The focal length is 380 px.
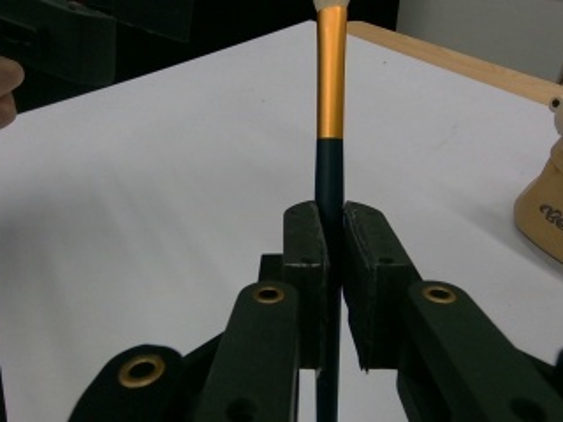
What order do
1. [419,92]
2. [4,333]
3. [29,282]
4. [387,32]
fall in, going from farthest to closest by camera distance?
[387,32] → [419,92] → [29,282] → [4,333]

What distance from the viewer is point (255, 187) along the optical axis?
33.0 cm

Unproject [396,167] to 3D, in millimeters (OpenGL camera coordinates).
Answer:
(100, 37, -328)

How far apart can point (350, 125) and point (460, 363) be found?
0.353 m

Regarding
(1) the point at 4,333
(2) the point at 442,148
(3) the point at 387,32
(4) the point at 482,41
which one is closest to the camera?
(1) the point at 4,333

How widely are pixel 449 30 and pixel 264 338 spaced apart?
5.636 ft

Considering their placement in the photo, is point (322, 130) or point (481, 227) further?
point (481, 227)

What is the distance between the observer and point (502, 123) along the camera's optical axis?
360 millimetres

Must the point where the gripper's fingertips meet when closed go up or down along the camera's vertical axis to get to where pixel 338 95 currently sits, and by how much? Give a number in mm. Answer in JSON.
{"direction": "up", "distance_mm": 32}

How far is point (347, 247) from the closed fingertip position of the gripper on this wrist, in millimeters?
27

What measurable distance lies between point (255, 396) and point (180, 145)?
14.53 inches

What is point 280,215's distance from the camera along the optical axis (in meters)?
0.301

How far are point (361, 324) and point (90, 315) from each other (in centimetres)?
22.6

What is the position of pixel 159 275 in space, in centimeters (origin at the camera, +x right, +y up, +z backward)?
(-8.5, -4.5, -27.0)

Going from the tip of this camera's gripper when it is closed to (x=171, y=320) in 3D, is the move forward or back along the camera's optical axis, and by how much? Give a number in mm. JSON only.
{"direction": "forward", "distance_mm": 130}

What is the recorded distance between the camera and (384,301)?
2.86 inches

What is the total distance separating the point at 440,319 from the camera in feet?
0.200

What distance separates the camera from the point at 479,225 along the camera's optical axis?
0.271m

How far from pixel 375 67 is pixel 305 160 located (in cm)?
20.9

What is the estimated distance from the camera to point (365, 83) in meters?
0.449

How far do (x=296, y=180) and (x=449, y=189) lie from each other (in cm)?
12.6

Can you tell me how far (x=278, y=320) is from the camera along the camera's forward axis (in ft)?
0.203

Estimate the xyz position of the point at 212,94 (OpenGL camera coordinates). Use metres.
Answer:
(-0.084, 0.143, -0.470)

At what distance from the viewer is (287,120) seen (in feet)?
1.331

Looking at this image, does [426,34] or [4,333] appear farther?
[426,34]

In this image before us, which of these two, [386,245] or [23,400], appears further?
[23,400]

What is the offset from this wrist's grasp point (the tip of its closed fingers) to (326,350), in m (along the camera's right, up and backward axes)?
(-0.003, -0.026, 0.025)
